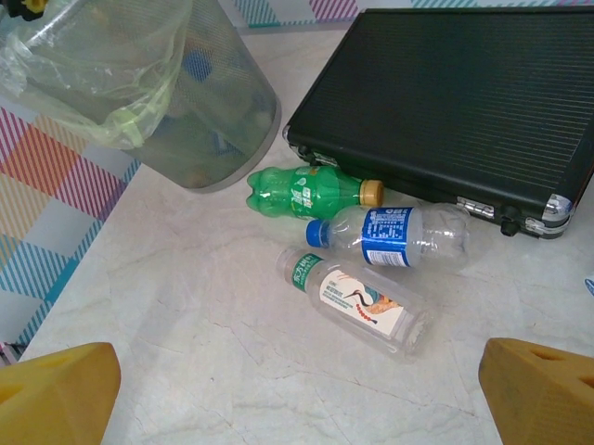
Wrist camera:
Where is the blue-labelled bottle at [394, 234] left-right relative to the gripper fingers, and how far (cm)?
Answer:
8.8 centimetres to the right to line up with the blue-labelled bottle at [394, 234].
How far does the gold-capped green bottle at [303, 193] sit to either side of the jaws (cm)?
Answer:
Looks like 0.8 centimetres to the right.
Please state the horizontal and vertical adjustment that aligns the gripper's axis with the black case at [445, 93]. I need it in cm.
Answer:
Adjust 14.6 centimetres to the right and 3.1 centimetres up.
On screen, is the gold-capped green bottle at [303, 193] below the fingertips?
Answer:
No.
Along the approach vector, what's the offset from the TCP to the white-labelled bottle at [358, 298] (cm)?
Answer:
Looks like 18.3 centimetres.
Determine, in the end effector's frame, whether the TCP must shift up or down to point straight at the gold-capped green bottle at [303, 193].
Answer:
In the end effector's frame, pointing straight at the gold-capped green bottle at [303, 193] requires the gripper to move down.
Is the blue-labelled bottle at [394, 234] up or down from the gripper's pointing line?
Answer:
For pointing at the blue-labelled bottle at [394, 234], the required vertical shift in the gripper's own frame is down.
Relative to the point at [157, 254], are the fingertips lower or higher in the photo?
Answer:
The fingertips are lower in the photo.
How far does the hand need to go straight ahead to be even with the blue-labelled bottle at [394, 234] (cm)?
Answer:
Around 21.8 centimetres to go.
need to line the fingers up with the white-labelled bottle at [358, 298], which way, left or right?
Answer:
Looks like right.
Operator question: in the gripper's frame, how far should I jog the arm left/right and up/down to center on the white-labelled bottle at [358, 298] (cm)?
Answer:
The in-plane displacement from the gripper axis to the white-labelled bottle at [358, 298] amounts to 5.4 centimetres to the right and 12.2 centimetres down.
